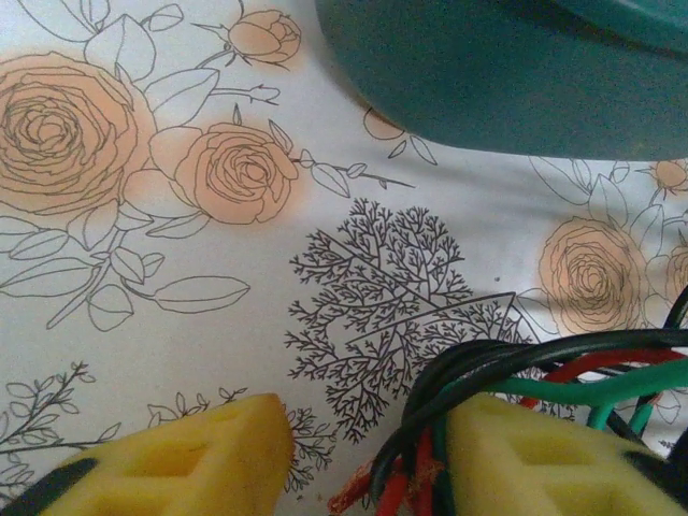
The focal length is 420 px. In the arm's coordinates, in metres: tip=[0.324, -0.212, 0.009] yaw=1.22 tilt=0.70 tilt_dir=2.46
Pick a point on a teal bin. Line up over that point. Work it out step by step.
Teal bin: at (564, 77)
Where the gripper would land: (350, 409)
Error right in the picture ~ 0.028 m
Error up in the picture ~ 0.060 m
Picture right, in the arm's axes = (cos(yaw), sin(yaw)) = (cos(1.22), sin(1.22)) = (0.344, 0.939)
Picture up, in the arm's axes = (-sin(yaw), cos(yaw)) = (-0.939, 0.344)
Move = error right * picture right + error up * picture up = 0.028 * (0.344, 0.939) + 0.060 * (-0.939, 0.344) = (-0.047, 0.047) m
Goal = tip + move = (0.324, -0.212) + (-0.047, 0.047) = (0.277, -0.165) m
Distance to move = sqrt((-0.047)**2 + 0.047**2) = 0.066 m
Already lined up (within 0.02 m)? 0.066 >= 0.02, so no
